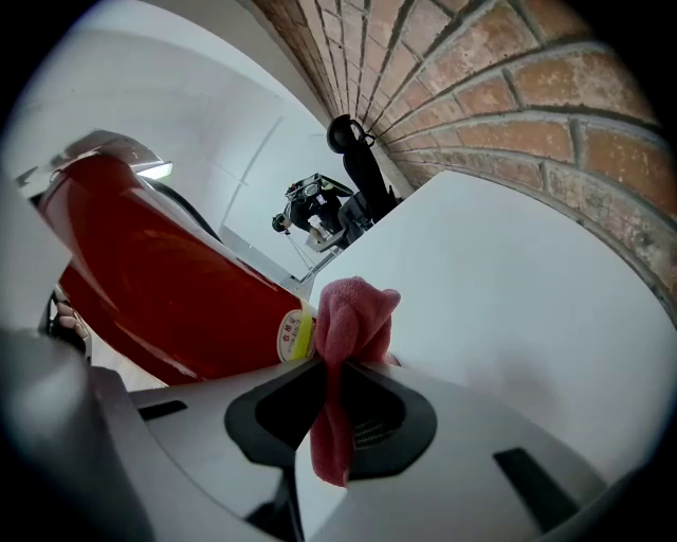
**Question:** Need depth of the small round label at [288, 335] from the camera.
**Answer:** 10.1 centimeters

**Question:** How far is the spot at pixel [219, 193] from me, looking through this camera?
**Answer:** 229.4 centimeters

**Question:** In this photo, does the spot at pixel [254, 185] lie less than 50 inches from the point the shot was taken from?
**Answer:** no

